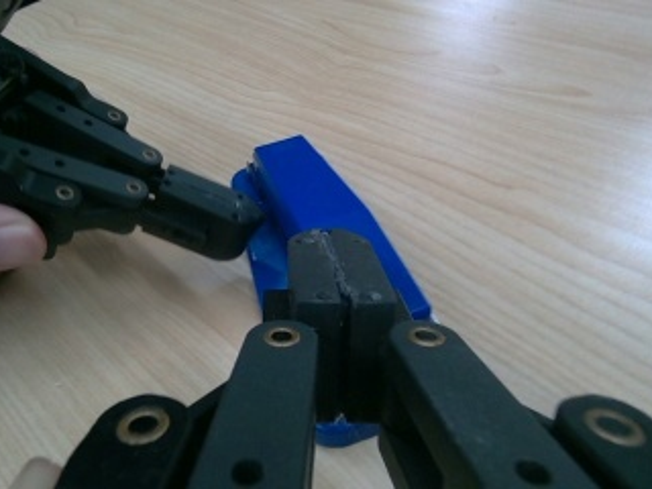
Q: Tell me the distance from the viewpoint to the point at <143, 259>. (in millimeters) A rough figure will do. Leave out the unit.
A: 190
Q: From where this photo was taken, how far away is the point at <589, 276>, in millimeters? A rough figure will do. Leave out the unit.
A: 174
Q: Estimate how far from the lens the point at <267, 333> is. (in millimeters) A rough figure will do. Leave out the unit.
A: 71
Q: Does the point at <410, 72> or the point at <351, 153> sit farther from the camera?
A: point at <410, 72>
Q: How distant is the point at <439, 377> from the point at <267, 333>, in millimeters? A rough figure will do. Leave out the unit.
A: 27
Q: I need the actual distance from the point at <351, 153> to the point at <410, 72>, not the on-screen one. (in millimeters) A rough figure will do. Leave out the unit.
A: 85
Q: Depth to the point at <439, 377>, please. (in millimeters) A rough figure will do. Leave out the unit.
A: 64
